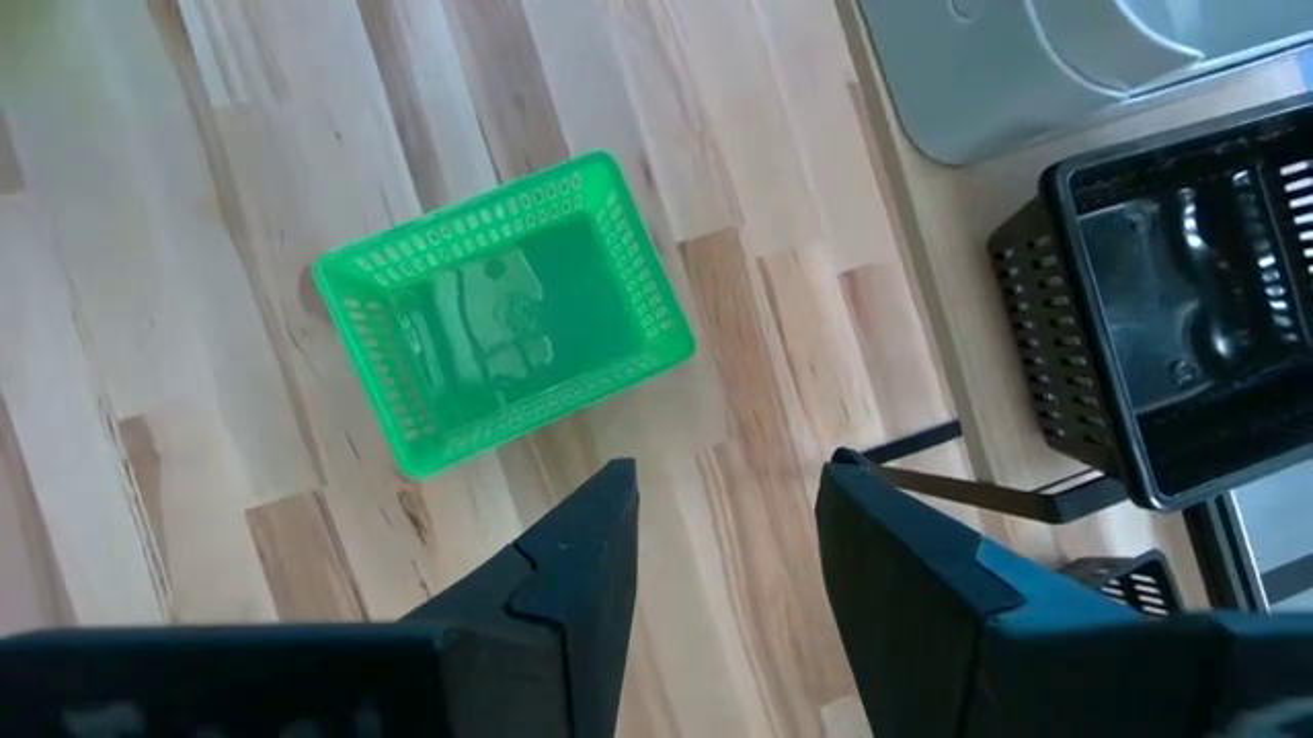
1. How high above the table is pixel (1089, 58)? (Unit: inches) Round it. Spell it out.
Nine inches.
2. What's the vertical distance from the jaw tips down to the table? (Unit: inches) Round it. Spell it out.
Eleven inches.
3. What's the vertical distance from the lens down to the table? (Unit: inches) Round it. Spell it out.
Fifteen inches.
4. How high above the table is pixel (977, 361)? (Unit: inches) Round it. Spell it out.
Six inches.
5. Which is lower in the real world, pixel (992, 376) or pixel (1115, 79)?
Pixel (992, 376).
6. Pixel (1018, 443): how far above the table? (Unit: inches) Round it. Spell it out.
Six inches.
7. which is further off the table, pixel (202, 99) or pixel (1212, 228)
Pixel (1212, 228).
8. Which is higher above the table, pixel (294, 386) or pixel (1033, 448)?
Pixel (1033, 448).
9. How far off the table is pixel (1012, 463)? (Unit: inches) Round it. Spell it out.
Six inches.
